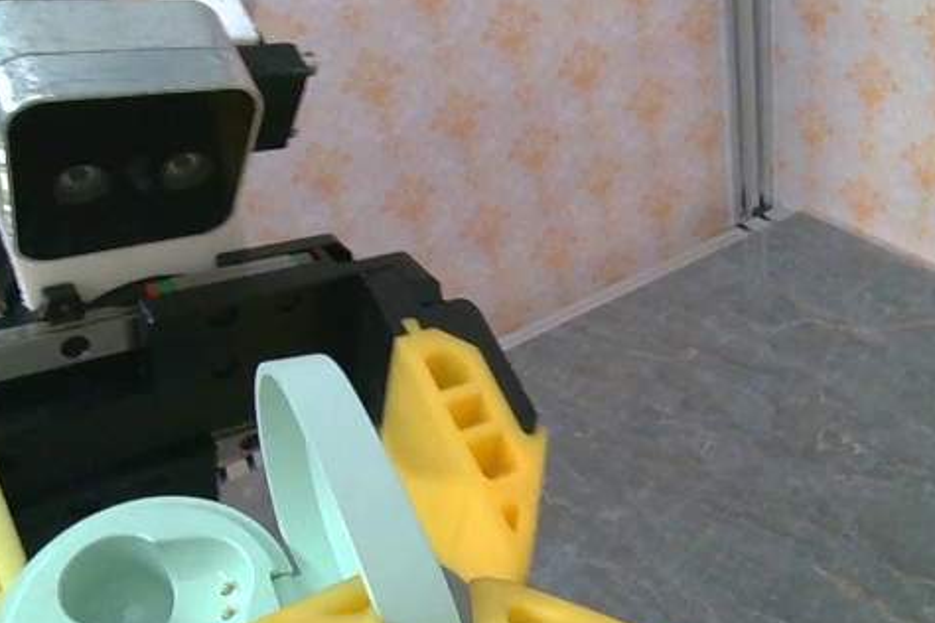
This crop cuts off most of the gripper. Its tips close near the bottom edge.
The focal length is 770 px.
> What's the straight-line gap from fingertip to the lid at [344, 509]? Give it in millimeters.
My estimate: 23 millimeters.
